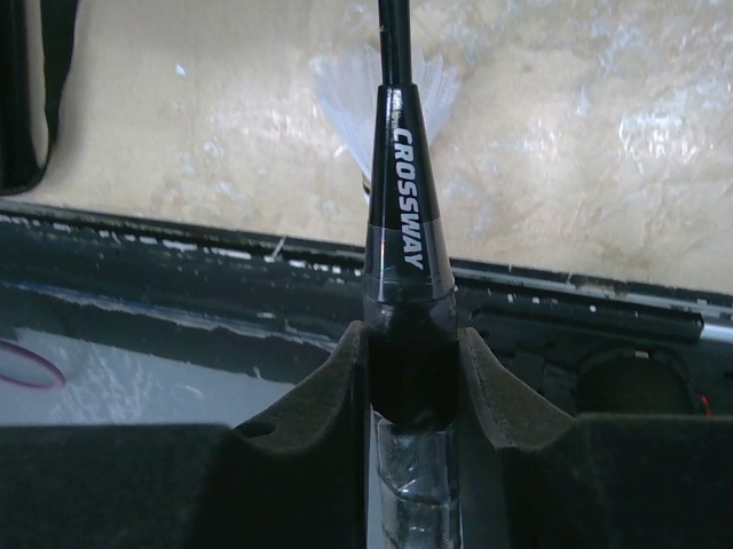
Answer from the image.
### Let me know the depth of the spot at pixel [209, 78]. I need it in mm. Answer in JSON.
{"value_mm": 281}

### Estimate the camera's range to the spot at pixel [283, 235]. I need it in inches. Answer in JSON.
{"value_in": 12.7}

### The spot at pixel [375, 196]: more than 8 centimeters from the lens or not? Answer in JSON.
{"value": true}

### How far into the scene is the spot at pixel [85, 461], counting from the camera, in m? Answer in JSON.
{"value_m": 0.035}

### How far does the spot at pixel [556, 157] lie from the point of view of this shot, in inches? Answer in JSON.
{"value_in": 9.5}

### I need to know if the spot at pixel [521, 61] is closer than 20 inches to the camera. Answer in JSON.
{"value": true}

